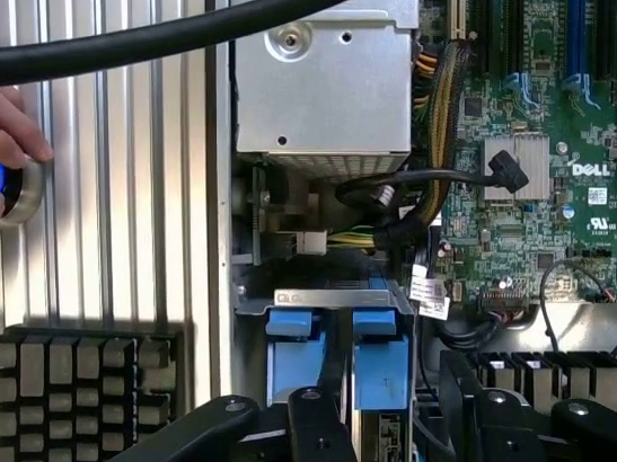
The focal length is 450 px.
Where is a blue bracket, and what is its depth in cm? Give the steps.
Position in the image: (379, 363)
Edges: (381, 343), (382, 410)
Apparent size = sqrt((382 - 381)^2 + (410 - 343)^2) = 67 px
Actual size ≈ 2.6 cm
Distance = focal length * actual size / apparent size = 450 * 2.6 / 67 = 17.5 cm
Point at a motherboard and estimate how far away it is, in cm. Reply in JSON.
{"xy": [592, 79], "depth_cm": 30.3}
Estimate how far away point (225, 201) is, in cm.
15.5
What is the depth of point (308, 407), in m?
0.101
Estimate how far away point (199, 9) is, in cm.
32.2
